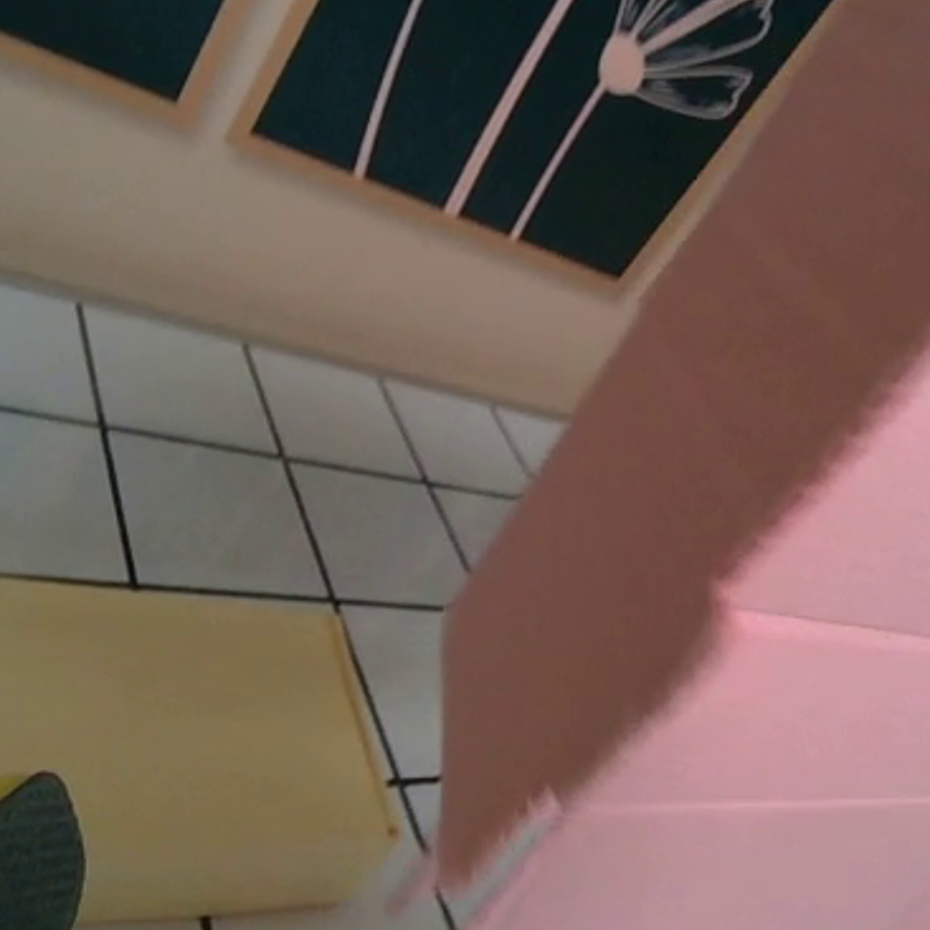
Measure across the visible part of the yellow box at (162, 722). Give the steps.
Physical size ≈ 11.1 cm
Edge pixels: (145, 919), (174, 596)
Size in the image = √((174 − 145)² + (919 − 596)²) = 324 px
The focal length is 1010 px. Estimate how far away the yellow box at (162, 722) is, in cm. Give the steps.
Distance from the camera = focal length × physical size / size in the image = 1010 × 11.1 / 324 = 34.6 cm
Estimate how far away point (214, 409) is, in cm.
54.8
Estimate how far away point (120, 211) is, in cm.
55.9
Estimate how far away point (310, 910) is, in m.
0.36
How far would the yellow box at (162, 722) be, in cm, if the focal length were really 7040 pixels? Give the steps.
Distance from the camera = focal length × physical size / size in the image = 7040 × 11.1 / 324 = 241.2 cm
